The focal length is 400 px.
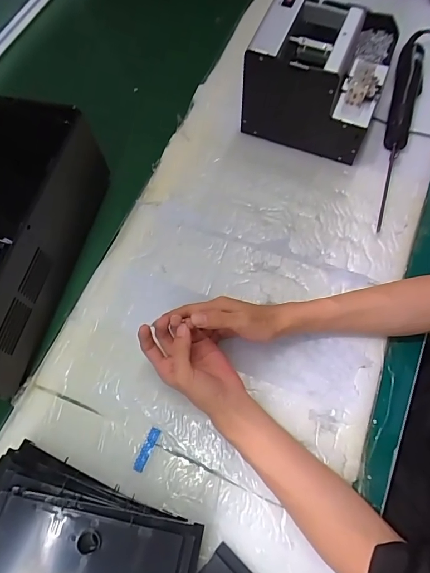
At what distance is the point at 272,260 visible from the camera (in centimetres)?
54.9

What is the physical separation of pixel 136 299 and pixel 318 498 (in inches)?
12.47

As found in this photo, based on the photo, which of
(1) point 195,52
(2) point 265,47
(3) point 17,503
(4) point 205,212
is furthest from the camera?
(1) point 195,52

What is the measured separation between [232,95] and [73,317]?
0.436 metres

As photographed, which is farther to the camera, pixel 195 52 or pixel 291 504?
pixel 195 52

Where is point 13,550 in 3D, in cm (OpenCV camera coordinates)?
(-17.8, 23.3, 34.6)

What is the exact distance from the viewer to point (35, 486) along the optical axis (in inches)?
14.86

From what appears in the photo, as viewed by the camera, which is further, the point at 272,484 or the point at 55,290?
the point at 55,290

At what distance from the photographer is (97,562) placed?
34.9 cm

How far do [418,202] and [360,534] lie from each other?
1.460 feet

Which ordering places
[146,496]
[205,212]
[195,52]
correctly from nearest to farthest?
[146,496] → [205,212] → [195,52]

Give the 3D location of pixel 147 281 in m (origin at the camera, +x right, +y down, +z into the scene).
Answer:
(-0.092, -0.006, 0.542)

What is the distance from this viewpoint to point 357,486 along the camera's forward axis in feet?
1.427

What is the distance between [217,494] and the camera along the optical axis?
1.418ft

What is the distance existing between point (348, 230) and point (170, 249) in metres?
0.252

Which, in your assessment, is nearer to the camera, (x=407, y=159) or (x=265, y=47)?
(x=265, y=47)

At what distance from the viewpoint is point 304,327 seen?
468 mm

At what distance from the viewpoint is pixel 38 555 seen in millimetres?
345

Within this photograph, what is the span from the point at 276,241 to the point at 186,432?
0.920 ft

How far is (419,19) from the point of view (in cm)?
66.5

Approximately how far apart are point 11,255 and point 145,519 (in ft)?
1.029

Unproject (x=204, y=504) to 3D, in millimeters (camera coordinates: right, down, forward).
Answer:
(-11, 237, 428)

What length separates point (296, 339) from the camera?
1.654ft
